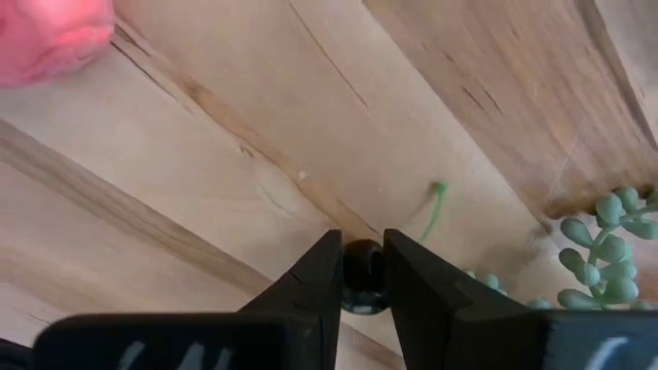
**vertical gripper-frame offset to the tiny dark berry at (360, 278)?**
1 centimeter down

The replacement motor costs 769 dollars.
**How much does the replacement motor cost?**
769 dollars

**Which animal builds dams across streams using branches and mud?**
The beaver

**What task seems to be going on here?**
The gripper seems to be picking up or placing a small, dark, round object.

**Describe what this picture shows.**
A black gripper holds a small, dark, round object over a wooden surface, with a fuzzy pink item at the upper left and a green succulent sprig on the right.

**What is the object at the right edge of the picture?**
A green succulent plant sprig

